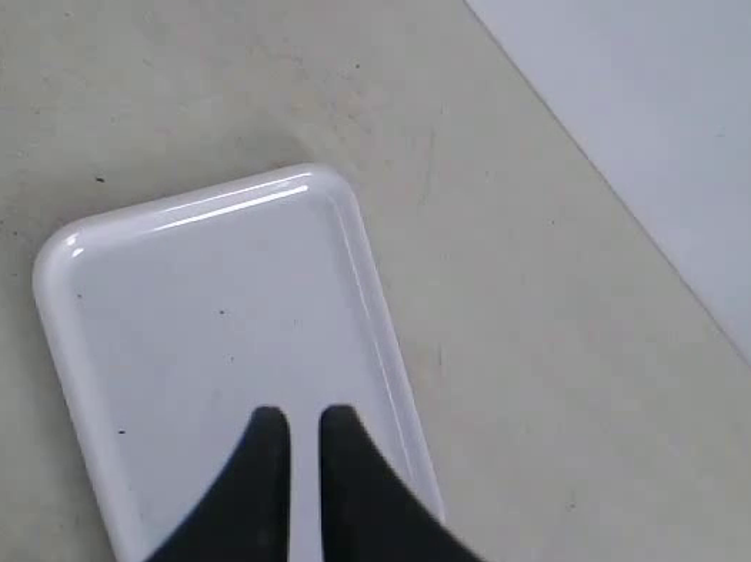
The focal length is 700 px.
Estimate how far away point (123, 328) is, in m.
0.37
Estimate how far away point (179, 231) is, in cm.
38.7
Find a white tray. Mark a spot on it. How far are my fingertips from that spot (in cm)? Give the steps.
Where the fingertips would meet: pixel (308, 453), depth ≈ 12.0 cm
White tray: pixel (202, 307), depth ≈ 38.9 cm
Forward = object depth - fingertip depth = 38.9 - 12.0 = 26.9 cm
Right of the fingertips ≈ -6.0 cm
Down from the fingertips ≈ -0.9 cm
Total distance = √(forward² + right² + down²) = √(26.9² + (-6.0)² + (-0.9)²) = 27.6 cm
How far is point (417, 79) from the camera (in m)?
0.48
